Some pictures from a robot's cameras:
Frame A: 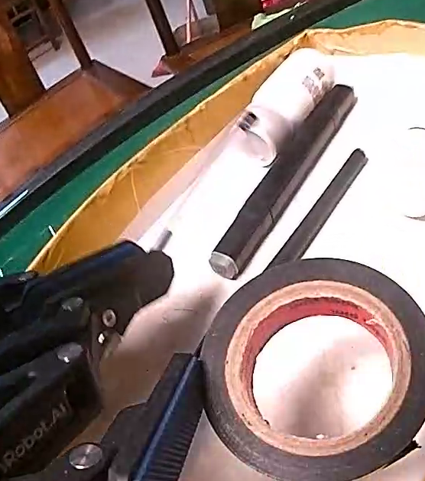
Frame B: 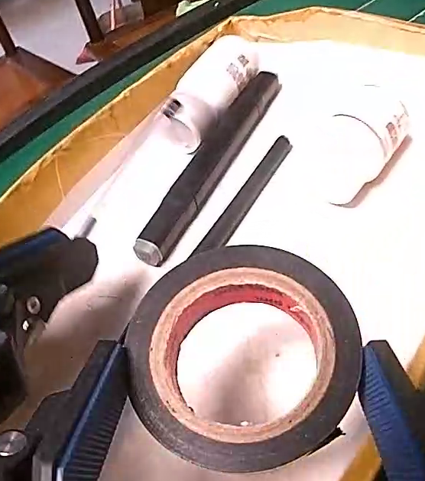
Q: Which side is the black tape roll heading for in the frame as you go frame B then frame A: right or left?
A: right
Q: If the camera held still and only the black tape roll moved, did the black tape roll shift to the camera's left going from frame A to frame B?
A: yes
